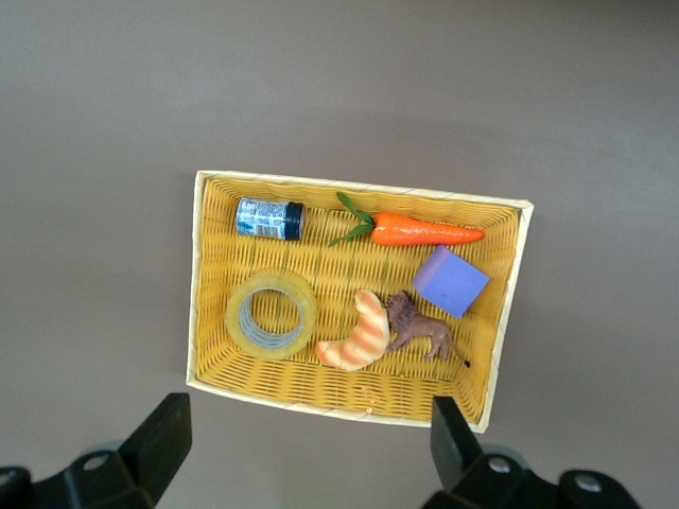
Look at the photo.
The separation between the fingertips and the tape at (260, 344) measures 15 inches.
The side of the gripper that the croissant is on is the right.
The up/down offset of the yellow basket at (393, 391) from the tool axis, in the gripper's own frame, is 6 inches down.
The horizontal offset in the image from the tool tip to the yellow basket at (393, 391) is 3 inches to the right.
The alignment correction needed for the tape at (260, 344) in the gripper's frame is 4 inches to the left and 4 inches down.
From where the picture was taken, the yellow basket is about 21 inches away.
